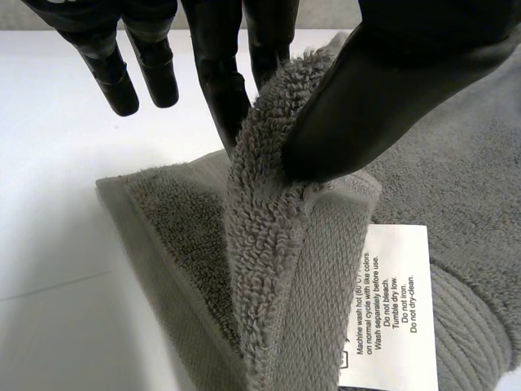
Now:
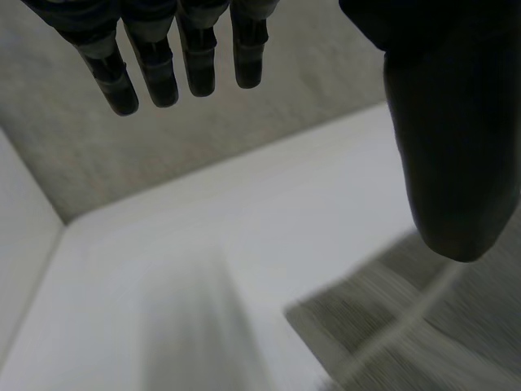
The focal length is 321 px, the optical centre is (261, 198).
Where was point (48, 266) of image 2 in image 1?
out of view
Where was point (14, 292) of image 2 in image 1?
out of view
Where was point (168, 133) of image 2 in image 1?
out of view
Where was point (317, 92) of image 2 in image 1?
out of view
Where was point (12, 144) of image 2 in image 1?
out of view
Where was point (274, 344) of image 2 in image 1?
[65, 218]
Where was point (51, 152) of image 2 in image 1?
out of view
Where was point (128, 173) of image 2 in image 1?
out of view
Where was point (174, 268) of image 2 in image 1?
out of view
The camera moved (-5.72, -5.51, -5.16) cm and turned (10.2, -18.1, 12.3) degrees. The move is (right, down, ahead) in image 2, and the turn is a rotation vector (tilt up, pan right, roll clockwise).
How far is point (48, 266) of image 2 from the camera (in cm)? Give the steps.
Same point in image 1: out of view, so can't triangulate
Depth ~ 50.4 cm
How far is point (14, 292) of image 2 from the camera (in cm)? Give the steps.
Same point in image 1: out of view, so can't triangulate
Depth ~ 40.8 cm
